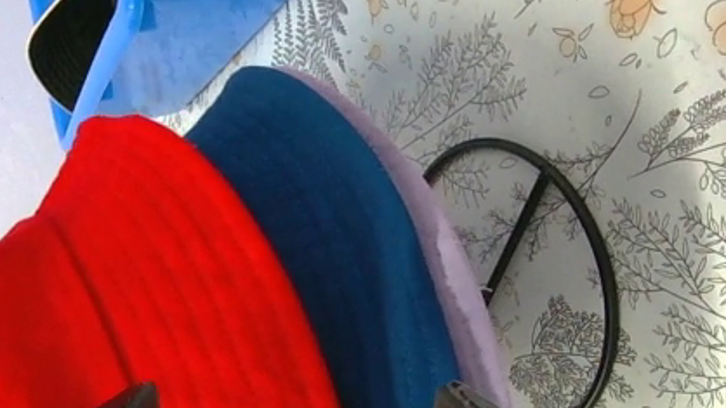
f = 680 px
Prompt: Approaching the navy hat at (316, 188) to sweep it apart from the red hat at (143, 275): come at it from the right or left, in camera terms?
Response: Left

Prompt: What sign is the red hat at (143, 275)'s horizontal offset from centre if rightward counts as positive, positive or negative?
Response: Negative

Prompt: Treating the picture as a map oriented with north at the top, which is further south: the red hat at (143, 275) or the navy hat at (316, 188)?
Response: The red hat

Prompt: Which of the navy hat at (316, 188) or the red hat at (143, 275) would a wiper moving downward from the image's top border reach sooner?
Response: The navy hat

